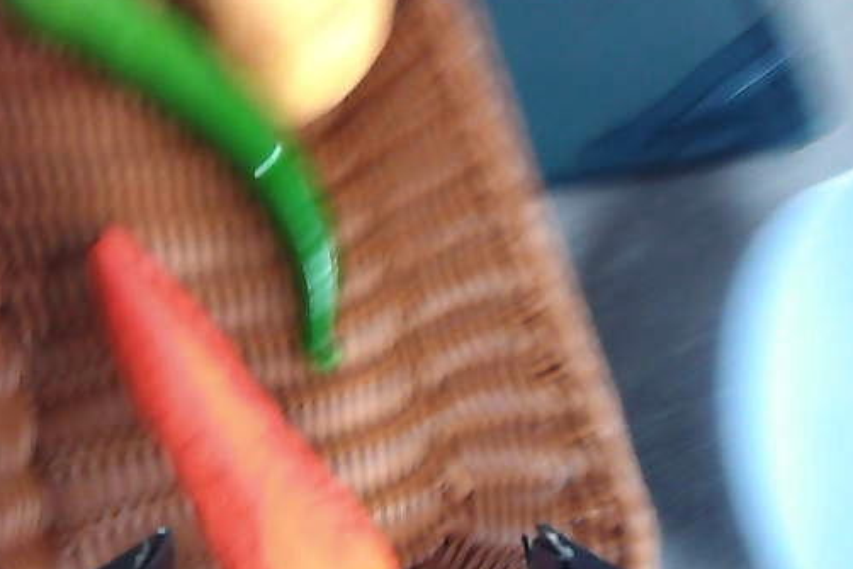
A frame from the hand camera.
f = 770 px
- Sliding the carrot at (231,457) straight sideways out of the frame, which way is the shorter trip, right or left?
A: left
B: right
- A
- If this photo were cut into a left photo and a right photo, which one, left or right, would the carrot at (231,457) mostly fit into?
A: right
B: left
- B
